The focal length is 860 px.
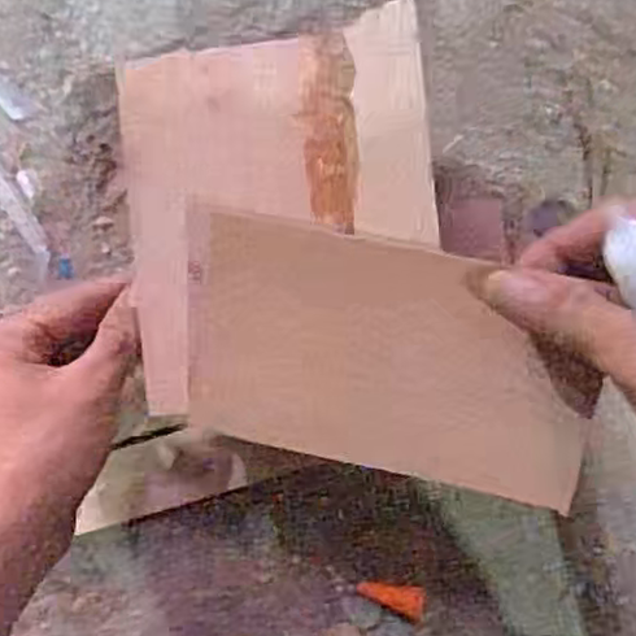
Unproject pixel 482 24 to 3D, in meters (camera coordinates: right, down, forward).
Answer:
(0.082, -0.146, 0.440)

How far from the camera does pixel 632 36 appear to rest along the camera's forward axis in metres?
0.431

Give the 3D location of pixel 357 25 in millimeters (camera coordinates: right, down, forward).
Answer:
(16, -119, 363)

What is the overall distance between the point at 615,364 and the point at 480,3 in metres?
0.237

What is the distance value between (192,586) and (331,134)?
23.3cm

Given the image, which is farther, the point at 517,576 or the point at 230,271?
the point at 517,576

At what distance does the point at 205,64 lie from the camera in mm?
363

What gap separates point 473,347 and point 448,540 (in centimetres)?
13.1

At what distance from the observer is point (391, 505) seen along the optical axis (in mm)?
429

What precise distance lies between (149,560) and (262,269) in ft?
0.574

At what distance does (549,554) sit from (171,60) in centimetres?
29.1

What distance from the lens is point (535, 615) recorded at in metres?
0.425

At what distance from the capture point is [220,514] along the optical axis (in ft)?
1.419

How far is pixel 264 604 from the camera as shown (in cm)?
43.0

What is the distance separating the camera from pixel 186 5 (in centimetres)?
44.9

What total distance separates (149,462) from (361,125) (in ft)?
0.645

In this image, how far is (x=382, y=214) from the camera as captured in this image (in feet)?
1.160

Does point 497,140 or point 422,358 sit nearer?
point 422,358

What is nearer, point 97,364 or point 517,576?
point 97,364

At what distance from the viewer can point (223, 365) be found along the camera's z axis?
1.167ft

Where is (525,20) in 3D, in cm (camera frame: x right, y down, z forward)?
(10.3, -14.7, 43.7)
